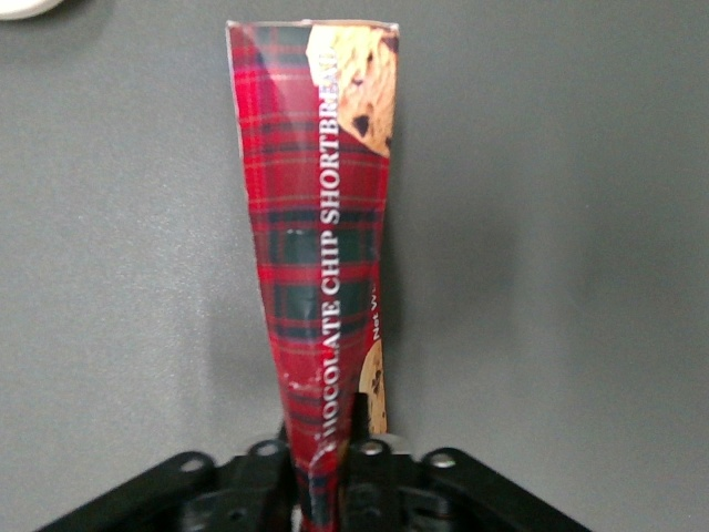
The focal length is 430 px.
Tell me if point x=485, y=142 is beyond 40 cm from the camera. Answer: no
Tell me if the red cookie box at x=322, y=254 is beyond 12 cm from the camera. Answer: no
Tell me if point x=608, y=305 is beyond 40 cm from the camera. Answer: no
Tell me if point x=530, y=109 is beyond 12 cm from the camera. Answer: yes
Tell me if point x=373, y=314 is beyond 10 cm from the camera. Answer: yes
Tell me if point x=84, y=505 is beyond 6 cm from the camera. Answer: yes
